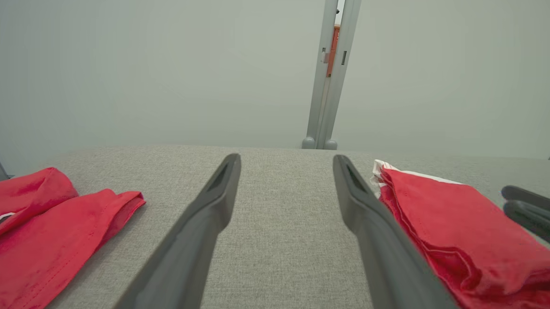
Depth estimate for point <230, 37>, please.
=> 56.3 centimeters
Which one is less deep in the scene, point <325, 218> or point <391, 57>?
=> point <325, 218>
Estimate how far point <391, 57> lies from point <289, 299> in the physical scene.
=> 62.5 centimeters
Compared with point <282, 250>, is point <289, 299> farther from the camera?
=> nope
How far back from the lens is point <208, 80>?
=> 61.4 centimeters
